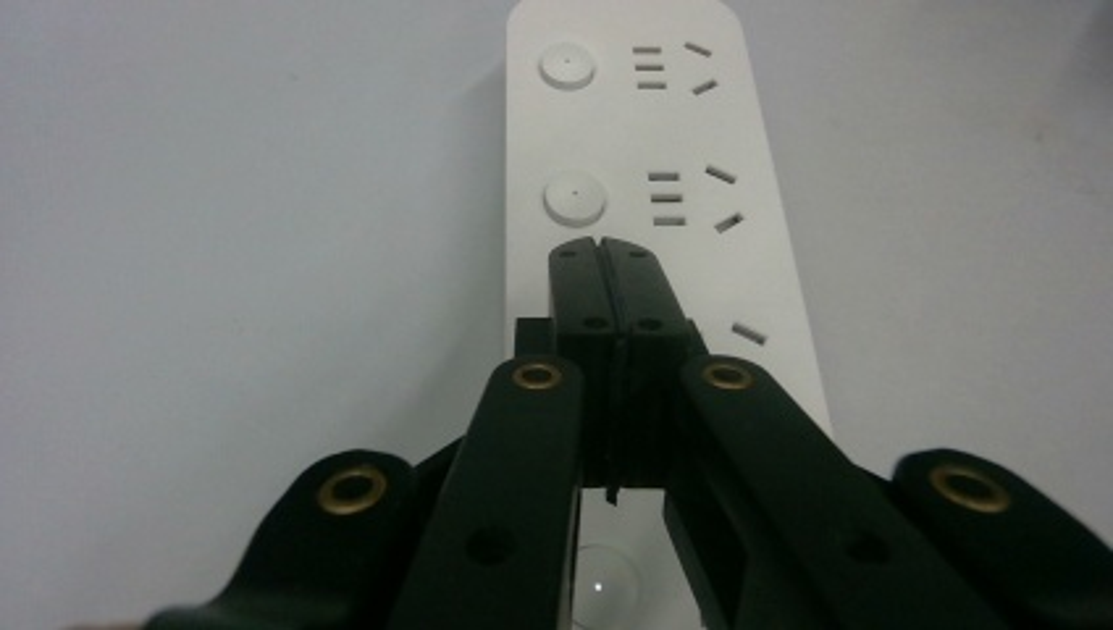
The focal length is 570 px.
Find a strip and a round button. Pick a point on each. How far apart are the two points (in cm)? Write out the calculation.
Strip: pixel (657, 129), depth ≈ 14.9 cm
Round button: pixel (576, 200), depth ≈ 13.8 cm
Gap in the image plane ≈ 3.0 cm
Depth gap = 14.9 - 13.8 = 1.1 cm
Straight-line distance = sqrt(gap in the image plane^2 + depth gap^2) = sqrt(3.0^2 + 1.1^2) = 3.2 cm
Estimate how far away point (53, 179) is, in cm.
17.2
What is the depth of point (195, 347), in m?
0.152
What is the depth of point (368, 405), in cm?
14.7
